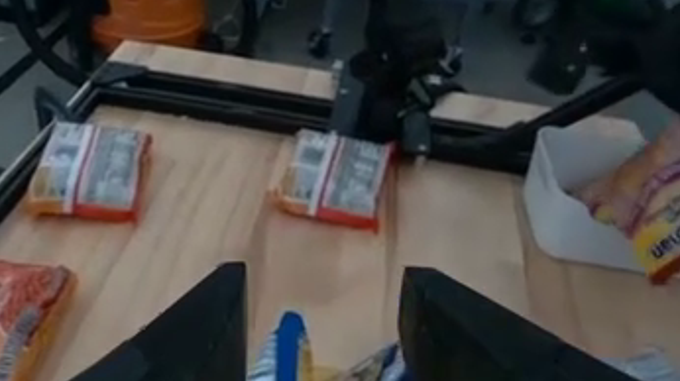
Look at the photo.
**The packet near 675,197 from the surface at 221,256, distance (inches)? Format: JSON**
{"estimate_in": 17.2}

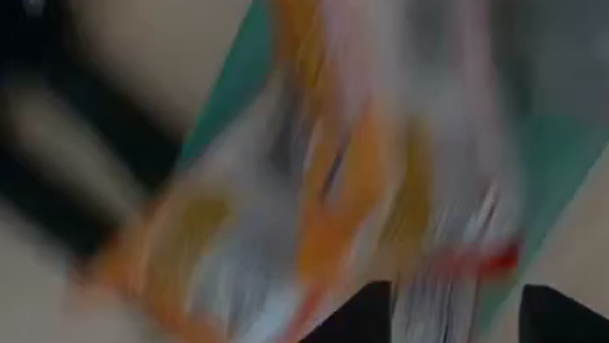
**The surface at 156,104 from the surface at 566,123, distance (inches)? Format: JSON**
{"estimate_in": 7.0}

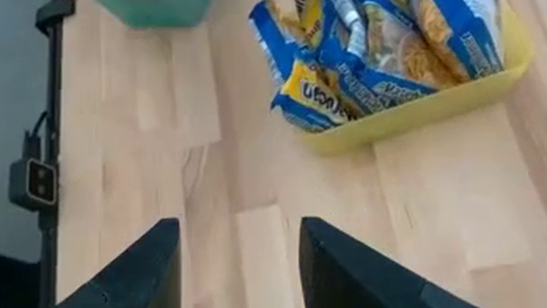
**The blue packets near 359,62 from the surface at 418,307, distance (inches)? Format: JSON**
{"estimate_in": 12.8}

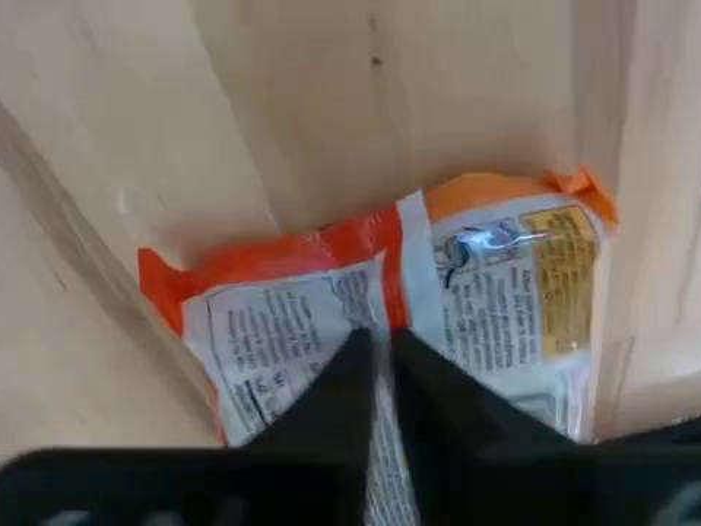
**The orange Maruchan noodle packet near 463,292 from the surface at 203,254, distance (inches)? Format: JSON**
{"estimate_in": 2.7}

